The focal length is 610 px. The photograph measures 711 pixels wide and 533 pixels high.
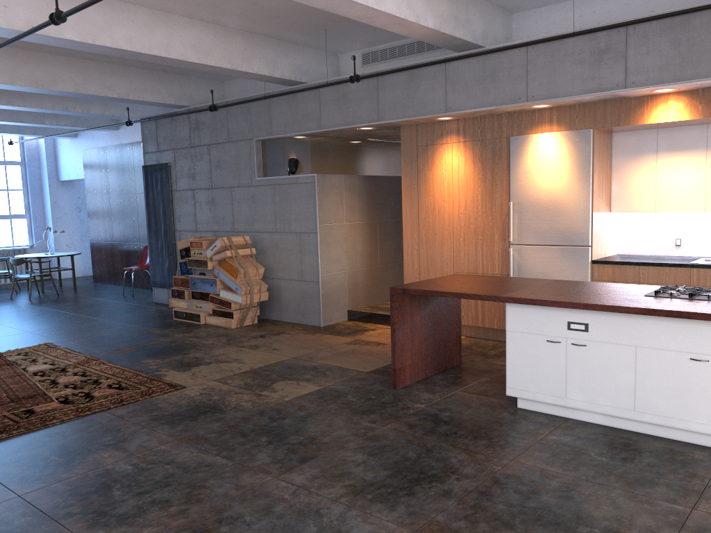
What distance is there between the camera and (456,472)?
3935mm

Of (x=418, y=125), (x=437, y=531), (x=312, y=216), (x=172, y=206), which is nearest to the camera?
(x=437, y=531)

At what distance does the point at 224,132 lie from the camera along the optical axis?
960cm

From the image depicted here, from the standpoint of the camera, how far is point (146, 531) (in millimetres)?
3329

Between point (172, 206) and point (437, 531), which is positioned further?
point (172, 206)

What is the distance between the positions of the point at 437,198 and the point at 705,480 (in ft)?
15.9

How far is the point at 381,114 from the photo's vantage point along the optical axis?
25.0ft

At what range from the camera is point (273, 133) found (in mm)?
8906

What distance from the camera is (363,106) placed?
307 inches

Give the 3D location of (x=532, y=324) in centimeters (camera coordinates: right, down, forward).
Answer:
(120, 35, 490)

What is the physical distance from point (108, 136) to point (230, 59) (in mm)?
7381

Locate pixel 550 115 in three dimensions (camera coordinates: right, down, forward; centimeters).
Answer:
(186, -181, 678)

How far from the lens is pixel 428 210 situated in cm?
794

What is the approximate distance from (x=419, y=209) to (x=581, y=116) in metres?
2.35

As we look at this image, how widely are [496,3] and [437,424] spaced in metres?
4.97

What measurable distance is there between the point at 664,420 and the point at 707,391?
38 centimetres

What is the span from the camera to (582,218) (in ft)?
21.8

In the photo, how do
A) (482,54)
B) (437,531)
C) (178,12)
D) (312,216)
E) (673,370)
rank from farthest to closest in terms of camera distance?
(312,216), (178,12), (482,54), (673,370), (437,531)

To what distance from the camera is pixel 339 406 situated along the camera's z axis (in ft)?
17.3

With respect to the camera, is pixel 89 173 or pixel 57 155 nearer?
pixel 89 173

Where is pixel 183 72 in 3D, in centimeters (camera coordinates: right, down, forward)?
(-330, -346, 1024)

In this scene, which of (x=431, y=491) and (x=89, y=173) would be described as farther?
(x=89, y=173)

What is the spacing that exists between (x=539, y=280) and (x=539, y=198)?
4.76 ft
